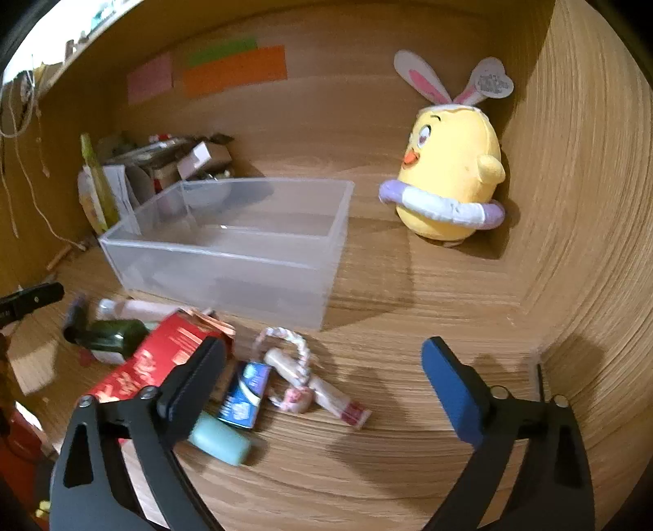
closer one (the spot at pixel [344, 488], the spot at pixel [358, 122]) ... The spot at pixel [344, 488]
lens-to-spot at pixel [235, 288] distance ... 7.5 inches
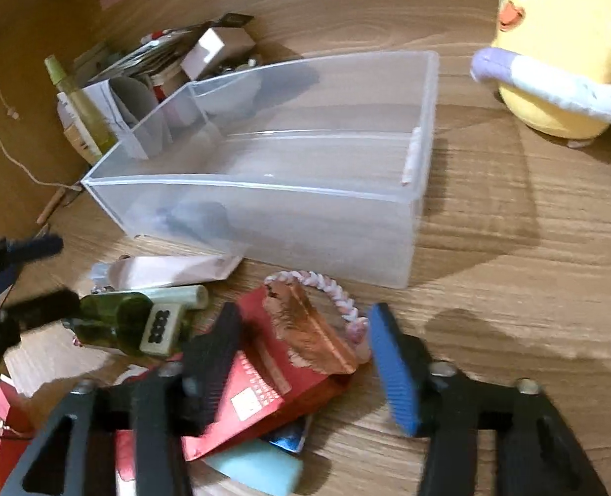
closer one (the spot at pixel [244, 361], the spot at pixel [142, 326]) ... The spot at pixel [244, 361]
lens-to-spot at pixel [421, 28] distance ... 10.2 inches
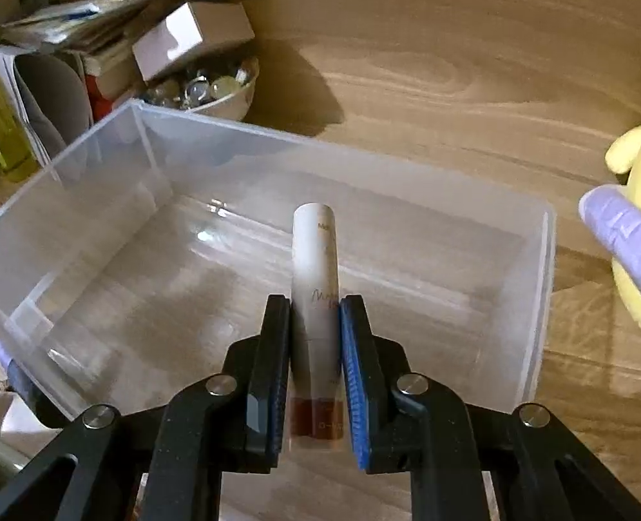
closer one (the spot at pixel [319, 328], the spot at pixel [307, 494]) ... The spot at pixel [319, 328]
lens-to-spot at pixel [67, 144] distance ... 11.0 inches
